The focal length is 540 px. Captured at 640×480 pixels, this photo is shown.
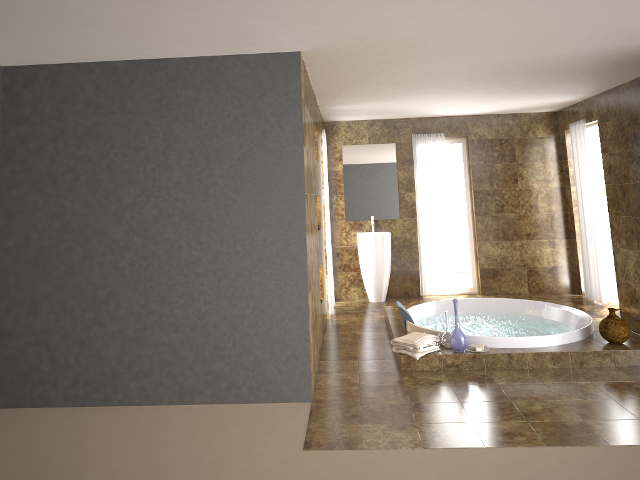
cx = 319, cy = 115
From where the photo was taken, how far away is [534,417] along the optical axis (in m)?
3.33

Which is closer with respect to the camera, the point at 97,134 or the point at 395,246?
the point at 97,134

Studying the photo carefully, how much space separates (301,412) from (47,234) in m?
2.23

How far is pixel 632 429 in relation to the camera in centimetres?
313

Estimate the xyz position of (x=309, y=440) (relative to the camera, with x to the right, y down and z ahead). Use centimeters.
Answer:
(-6, 188, 313)

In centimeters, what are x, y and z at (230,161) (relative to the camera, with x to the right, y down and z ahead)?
(-66, 34, 401)

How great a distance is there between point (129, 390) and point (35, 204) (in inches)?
59.6

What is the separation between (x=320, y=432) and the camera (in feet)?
10.6

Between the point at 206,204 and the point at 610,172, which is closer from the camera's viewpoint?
the point at 206,204

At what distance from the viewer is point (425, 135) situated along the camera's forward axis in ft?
25.5

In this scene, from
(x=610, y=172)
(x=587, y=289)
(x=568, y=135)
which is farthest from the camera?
(x=568, y=135)

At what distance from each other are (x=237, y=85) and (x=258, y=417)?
2.27 m

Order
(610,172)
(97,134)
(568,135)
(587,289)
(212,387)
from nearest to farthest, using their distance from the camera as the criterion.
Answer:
1. (212,387)
2. (97,134)
3. (610,172)
4. (587,289)
5. (568,135)

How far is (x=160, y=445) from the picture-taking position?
3151mm

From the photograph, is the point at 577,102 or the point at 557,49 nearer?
the point at 557,49

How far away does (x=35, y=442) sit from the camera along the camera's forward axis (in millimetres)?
3248

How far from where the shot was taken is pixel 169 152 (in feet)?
13.3

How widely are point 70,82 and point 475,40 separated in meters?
3.09

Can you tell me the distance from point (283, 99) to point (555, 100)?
4220 mm

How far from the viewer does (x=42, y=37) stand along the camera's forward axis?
355 cm

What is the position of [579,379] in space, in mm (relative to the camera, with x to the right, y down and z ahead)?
(1915, 1942, 3984)

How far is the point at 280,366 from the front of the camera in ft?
12.4

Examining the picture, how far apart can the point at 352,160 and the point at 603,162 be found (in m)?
3.20
